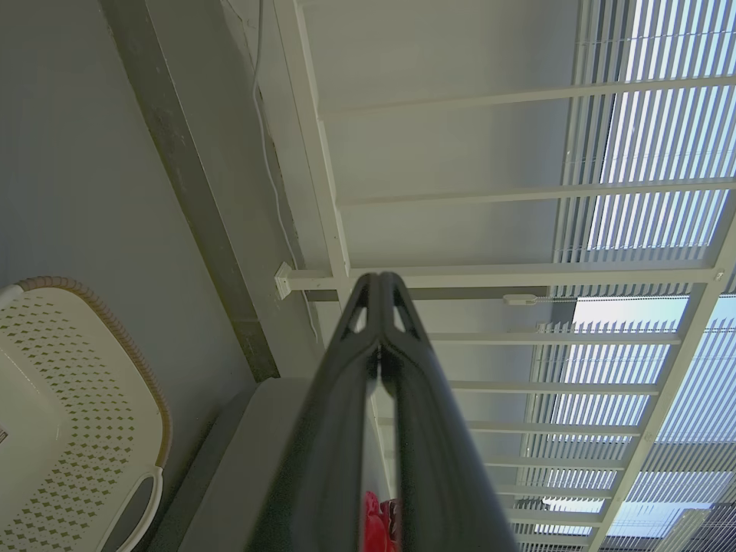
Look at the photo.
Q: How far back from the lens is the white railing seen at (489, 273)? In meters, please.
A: Estimated at 0.85 meters.
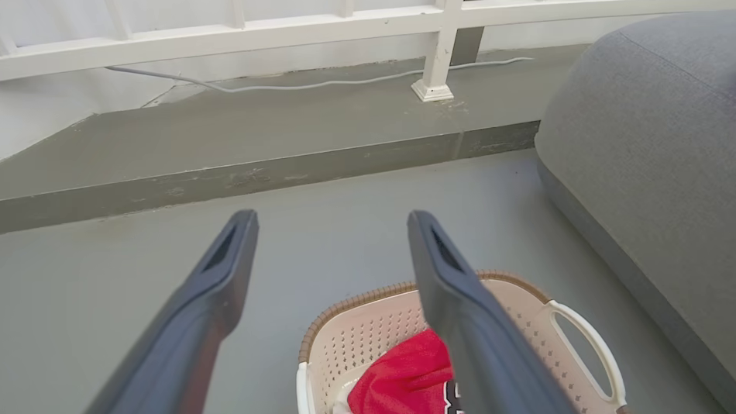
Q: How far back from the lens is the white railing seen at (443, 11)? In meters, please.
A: Estimated at 0.71 meters.
